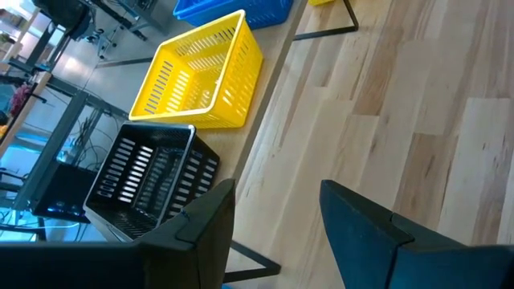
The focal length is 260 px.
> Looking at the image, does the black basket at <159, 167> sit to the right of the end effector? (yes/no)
no
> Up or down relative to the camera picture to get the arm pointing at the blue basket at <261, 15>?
up
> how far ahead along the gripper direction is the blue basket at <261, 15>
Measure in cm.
23.8
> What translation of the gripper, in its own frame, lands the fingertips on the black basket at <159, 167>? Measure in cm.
left 14.5 / down 9.0 / forward 22.2
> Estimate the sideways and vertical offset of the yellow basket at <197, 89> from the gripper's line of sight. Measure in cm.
left 10.0 / up 0.5
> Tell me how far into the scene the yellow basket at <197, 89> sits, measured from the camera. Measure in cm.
37.4
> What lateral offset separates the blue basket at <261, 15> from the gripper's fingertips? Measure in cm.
left 0.8
